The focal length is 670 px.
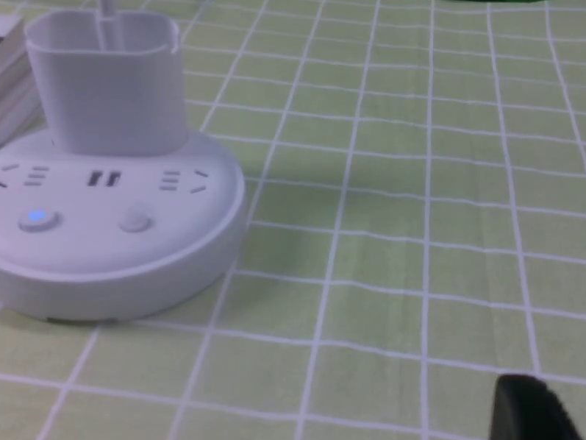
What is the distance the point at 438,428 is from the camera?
25.9 centimetres

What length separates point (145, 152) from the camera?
1.129 ft

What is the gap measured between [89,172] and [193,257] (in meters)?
0.075

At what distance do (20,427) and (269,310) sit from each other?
0.111 metres

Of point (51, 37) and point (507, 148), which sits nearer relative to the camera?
point (51, 37)

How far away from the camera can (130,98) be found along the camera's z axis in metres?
0.324

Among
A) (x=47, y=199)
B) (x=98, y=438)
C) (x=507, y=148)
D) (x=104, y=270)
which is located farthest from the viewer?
(x=507, y=148)

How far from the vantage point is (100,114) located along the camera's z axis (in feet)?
1.081

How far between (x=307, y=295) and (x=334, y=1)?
0.365m

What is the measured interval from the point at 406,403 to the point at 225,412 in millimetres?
73

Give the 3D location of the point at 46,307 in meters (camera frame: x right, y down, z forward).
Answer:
(-0.105, 0.038, 0.293)

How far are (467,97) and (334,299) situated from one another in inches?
8.84

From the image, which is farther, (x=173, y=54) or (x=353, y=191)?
(x=353, y=191)

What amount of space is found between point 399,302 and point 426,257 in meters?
0.037

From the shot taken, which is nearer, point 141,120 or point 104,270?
point 104,270

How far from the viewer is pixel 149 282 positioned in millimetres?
293

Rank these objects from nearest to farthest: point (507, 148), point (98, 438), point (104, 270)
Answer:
point (98, 438) < point (104, 270) < point (507, 148)

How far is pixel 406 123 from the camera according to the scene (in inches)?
17.33

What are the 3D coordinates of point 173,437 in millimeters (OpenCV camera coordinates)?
(-46, 83, 256)

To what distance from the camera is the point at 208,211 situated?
0.314 metres

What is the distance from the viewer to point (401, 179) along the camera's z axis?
391 mm

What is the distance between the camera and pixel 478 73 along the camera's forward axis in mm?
498

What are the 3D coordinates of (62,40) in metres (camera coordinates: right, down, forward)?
(-0.109, -0.085, 0.330)
